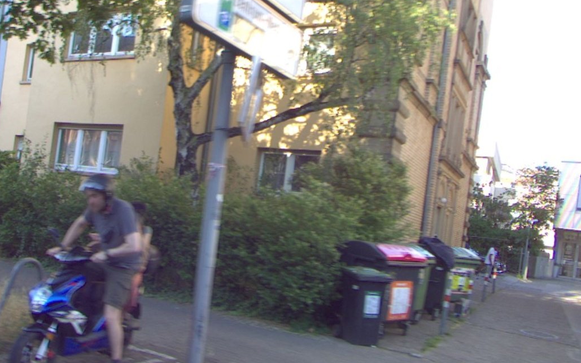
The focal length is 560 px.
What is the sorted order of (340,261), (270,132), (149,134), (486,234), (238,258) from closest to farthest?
(340,261)
(238,258)
(149,134)
(270,132)
(486,234)

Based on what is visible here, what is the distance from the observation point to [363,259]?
8.80m

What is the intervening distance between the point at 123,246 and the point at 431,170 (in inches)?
535

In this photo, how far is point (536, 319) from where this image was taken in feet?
47.0

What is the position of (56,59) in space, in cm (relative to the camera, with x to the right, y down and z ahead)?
(-330, -166, 761)

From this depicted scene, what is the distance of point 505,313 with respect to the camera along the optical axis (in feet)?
47.8

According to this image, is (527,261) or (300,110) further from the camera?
(527,261)

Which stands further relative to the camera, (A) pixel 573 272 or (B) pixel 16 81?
(A) pixel 573 272

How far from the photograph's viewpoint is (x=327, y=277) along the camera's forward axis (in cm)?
842

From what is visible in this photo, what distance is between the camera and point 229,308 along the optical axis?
9380 mm

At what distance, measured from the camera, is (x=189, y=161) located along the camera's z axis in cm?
1192

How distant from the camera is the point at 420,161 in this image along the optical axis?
16.2 m

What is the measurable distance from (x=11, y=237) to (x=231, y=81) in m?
8.30

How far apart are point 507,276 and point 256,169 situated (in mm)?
24739

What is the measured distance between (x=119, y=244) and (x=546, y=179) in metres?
39.6

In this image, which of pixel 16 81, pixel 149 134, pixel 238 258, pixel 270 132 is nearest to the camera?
pixel 238 258

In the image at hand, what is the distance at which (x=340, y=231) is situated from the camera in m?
8.46

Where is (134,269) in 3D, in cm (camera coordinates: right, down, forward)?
(-143, 77, 496)

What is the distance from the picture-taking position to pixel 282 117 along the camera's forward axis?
38.7 feet

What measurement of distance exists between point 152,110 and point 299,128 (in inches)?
145

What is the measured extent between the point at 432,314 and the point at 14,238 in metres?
9.24

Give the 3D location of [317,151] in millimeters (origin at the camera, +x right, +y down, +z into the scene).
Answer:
(615, -708, 13876)

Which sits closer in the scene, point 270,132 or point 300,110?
point 300,110
